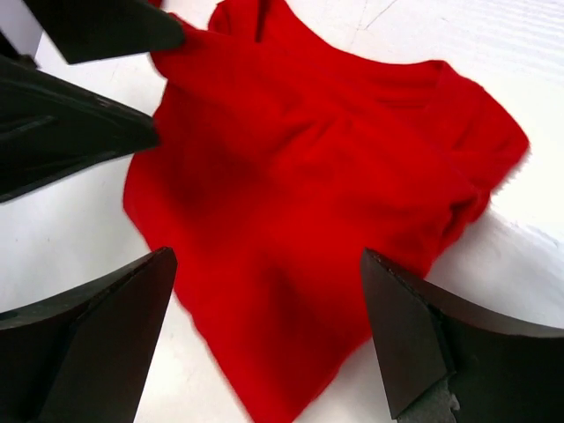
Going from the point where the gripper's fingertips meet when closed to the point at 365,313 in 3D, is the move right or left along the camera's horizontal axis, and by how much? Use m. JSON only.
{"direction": "right", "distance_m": 0.049}

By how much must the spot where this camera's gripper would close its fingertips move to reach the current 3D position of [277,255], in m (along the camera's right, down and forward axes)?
(0.003, 0.007, 0.064)

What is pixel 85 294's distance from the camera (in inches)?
3.55

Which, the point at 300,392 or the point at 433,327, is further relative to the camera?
the point at 300,392

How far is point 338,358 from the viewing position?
0.611ft

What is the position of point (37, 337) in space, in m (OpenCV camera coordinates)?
(-0.047, 0.023, 0.065)

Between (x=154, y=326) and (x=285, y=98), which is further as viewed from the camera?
(x=285, y=98)

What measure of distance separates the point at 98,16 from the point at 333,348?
0.225m

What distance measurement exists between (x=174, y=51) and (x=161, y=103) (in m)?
0.066

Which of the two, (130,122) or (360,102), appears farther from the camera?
(360,102)

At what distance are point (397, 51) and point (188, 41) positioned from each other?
0.420 ft

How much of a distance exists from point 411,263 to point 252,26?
218 millimetres

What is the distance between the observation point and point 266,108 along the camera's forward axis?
205 mm

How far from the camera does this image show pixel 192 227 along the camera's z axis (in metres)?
0.259

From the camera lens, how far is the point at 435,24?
0.646ft

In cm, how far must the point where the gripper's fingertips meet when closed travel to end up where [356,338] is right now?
7.2

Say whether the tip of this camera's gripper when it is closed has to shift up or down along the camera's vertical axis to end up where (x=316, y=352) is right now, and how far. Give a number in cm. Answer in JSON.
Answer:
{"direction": "down", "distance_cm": 5.9}

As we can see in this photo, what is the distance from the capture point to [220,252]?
0.249 meters

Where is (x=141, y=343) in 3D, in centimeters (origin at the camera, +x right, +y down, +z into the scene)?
(-4.7, 4.2, 11.4)

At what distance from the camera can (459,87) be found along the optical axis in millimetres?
179

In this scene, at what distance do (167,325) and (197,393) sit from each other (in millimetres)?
66

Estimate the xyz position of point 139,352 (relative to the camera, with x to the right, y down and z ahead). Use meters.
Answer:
(-0.047, 0.045, 0.112)

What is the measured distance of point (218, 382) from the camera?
0.278 meters

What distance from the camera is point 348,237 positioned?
18.6 cm

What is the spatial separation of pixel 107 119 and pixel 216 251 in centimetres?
13.5

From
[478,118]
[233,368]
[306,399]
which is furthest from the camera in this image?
[233,368]

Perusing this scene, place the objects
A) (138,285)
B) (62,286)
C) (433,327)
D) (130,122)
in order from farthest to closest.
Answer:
(62,286) → (130,122) → (138,285) → (433,327)
